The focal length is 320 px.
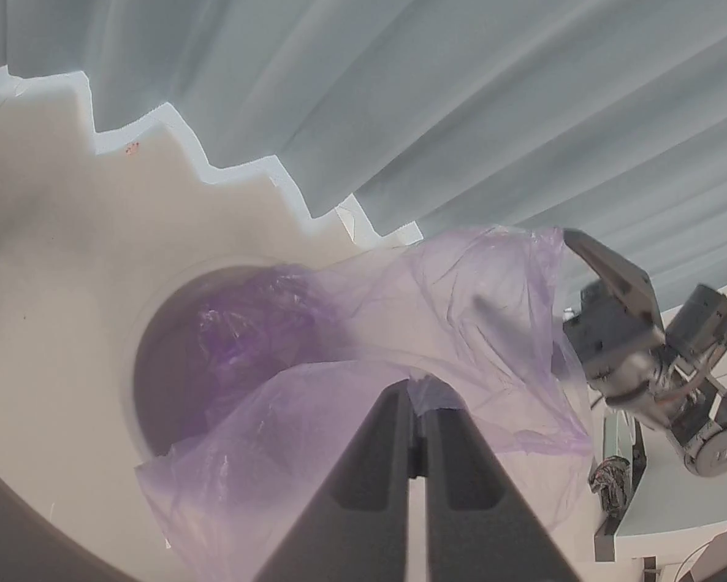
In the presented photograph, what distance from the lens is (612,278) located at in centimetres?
15.5

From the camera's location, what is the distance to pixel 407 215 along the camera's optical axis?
651 millimetres

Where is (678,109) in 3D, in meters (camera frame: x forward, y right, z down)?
(0.332, 0.563, -0.298)

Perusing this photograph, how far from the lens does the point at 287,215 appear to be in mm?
617

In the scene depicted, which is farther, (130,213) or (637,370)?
(130,213)

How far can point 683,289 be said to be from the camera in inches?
49.07

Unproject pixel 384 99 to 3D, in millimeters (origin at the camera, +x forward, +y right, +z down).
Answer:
(406, 25, -278)

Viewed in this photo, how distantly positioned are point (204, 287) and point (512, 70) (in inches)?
20.00

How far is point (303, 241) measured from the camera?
2.059ft

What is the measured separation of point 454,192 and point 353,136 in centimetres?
21.8

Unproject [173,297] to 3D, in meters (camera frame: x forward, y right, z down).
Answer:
(0.247, -0.156, 0.010)

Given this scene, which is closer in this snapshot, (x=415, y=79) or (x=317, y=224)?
(x=415, y=79)

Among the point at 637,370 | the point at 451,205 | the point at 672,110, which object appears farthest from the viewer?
the point at 451,205

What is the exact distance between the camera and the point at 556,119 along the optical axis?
0.38 m

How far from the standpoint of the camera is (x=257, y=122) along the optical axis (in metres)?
0.44

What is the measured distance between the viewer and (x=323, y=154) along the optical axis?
531 mm

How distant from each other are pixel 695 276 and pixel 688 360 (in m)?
1.68

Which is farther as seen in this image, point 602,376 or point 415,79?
point 415,79

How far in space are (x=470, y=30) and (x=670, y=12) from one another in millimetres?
307

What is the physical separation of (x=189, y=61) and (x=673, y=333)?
678mm

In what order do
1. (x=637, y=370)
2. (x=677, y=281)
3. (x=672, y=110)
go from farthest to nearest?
(x=677, y=281)
(x=672, y=110)
(x=637, y=370)

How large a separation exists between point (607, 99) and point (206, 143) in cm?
65.3

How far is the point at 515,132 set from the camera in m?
0.43
